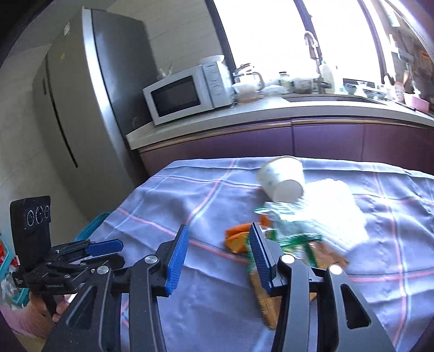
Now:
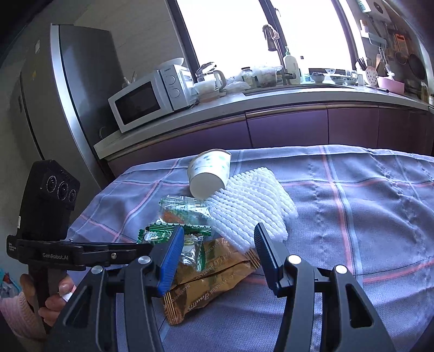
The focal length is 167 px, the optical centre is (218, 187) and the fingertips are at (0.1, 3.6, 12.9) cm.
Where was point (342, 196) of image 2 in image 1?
[391, 210]
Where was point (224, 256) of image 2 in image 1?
[319, 258]
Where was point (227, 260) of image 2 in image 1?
[321, 263]
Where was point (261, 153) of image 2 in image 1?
[321, 164]
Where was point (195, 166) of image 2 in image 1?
[274, 171]
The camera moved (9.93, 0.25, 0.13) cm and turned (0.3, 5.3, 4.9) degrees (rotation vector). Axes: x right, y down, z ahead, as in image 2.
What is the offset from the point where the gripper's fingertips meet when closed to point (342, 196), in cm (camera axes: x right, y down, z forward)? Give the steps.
In image 1: (391, 210)
Lens distortion: too large to triangulate
Depth by eye ≈ 17.7 cm
Right of the camera ≈ 16.5 cm
Down from the camera ≈ 1.1 cm
From the fingertips = (right, down, depth) - fingertips = (16.5, 1.1, 17.7) - (0.1, 3.6, 12.9) = (16.4, -2.5, 4.8) cm
Is that point where the fingertips would close? no
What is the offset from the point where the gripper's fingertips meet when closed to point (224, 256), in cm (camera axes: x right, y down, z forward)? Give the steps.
In image 1: (319, 258)
Lens distortion: too large to triangulate
Depth by eye ≈ 15.7 cm
Right of the camera ≈ 0.6 cm
Down from the camera ≈ 6.8 cm
From the fingertips = (right, down, depth) - fingertips = (0.6, 6.8, 15.7) - (0.1, 3.6, 12.9) = (0.5, 3.2, 2.8) cm
Is that point where the fingertips would close? no
